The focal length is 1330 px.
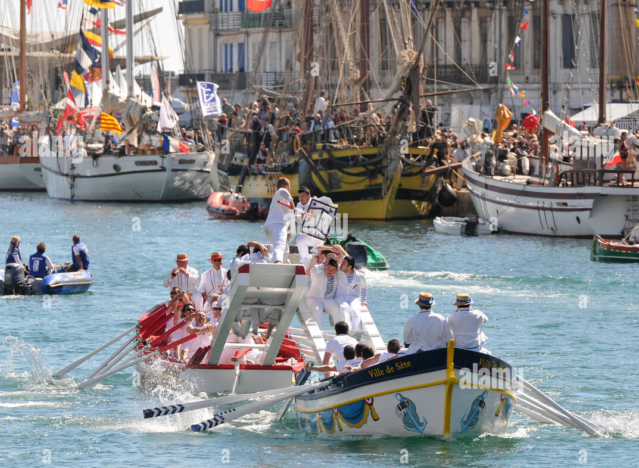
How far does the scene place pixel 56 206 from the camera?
6711cm

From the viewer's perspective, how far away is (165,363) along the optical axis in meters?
22.3

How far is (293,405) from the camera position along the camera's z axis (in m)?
21.9

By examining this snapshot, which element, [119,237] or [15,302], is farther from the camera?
[119,237]

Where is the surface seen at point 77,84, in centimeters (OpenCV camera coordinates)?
(-1192, -736, 6551)

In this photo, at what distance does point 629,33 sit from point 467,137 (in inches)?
347

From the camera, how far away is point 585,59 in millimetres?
65228

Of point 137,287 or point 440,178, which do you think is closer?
point 137,287

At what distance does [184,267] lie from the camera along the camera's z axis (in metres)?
24.3

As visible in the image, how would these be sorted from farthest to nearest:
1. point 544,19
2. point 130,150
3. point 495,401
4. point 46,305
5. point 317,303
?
point 130,150
point 544,19
point 46,305
point 317,303
point 495,401

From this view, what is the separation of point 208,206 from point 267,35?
8.69 meters

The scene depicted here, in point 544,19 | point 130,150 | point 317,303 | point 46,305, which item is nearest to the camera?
point 317,303

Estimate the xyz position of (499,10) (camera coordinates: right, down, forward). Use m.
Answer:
(9.70, -12.01, 71.71)

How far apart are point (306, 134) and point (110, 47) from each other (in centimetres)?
2122

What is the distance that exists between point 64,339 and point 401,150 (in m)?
26.8

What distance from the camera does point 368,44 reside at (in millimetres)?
59851

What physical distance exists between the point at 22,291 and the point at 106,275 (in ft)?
19.6

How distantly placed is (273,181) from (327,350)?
38.0 m

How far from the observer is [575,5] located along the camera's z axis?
219 ft

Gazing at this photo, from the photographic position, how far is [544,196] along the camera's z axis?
47704 millimetres

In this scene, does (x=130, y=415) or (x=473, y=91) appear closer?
(x=130, y=415)

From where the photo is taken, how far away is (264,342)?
2257 centimetres

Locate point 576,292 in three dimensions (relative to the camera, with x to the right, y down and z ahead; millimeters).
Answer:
(6823, 1544, 35377)
